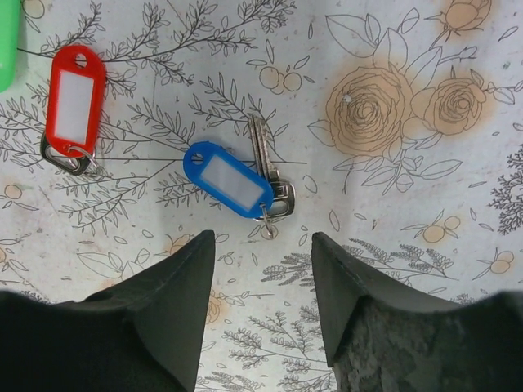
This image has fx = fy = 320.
Question: Is the blue-tagged key at [229, 180] less than 8 centimeters from the gripper's fingertips?
Answer: yes

Question: Is the red-tagged key at [75, 106] on the gripper's right or left side?
Answer: Easy: left.

Question: In the approach direction, what's the distance between the fingertips and the red-tagged key at [75, 106]?
Answer: 4.0 centimeters forward.

